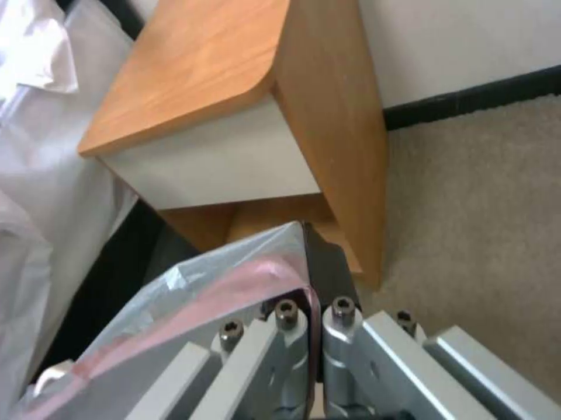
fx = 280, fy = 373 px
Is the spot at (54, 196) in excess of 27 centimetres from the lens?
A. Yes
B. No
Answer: A. Yes
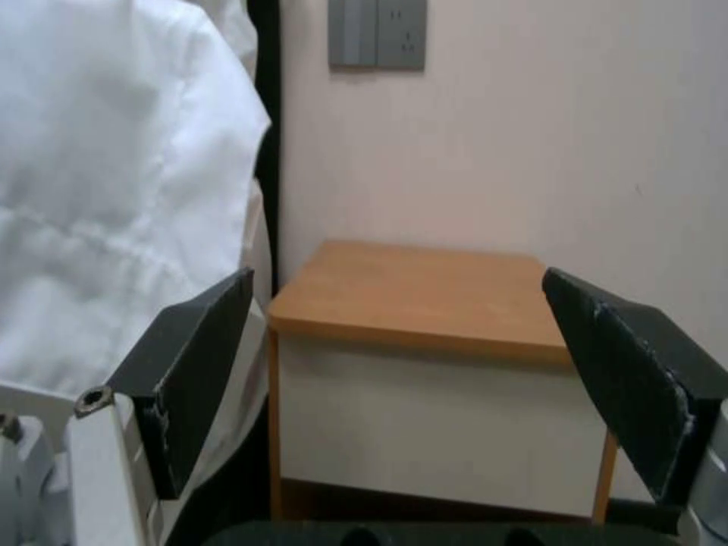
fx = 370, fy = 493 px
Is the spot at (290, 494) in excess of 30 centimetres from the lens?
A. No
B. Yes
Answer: B. Yes
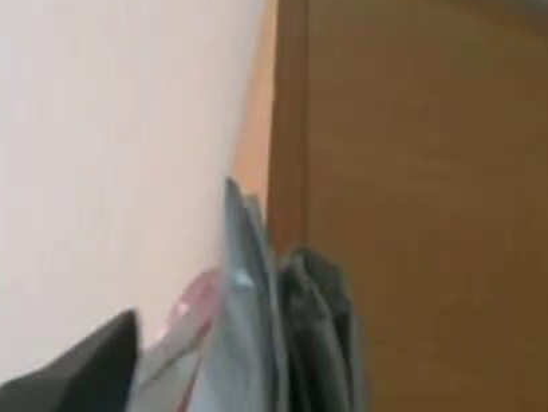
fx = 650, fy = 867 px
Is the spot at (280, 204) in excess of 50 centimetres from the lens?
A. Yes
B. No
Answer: B. No
